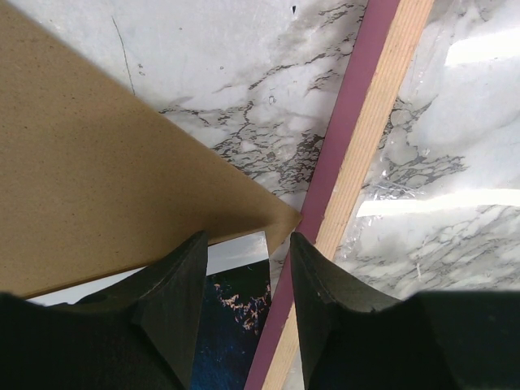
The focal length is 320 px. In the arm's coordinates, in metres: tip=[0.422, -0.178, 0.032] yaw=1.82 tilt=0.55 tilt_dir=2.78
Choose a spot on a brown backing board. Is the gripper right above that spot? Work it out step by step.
Brown backing board: at (107, 186)
Spot straight below the gripper: (242, 228)
Gap right in the image ≈ -0.056 m
Gap up in the image ≈ 0.030 m
Image right, in the arm's axes = (cos(yaw), sin(yaw)) = (cos(1.82), sin(1.82)) = (-0.247, 0.969)
Image up, in the arm's axes = (-sin(yaw), cos(yaw)) = (-0.969, -0.247)
Move = gap right × image right + gap up × image up = -0.056 × (-0.247, 0.969) + 0.030 × (-0.969, -0.247) = (-0.015, -0.062) m
New position = tip + move = (0.422, -0.178) + (-0.015, -0.062) = (0.407, -0.240) m
Distance to move = √((-0.015)² + (-0.062)²) = 0.064 m
Lined up (within 0.02 m)? 0.064 ≥ 0.02, so no
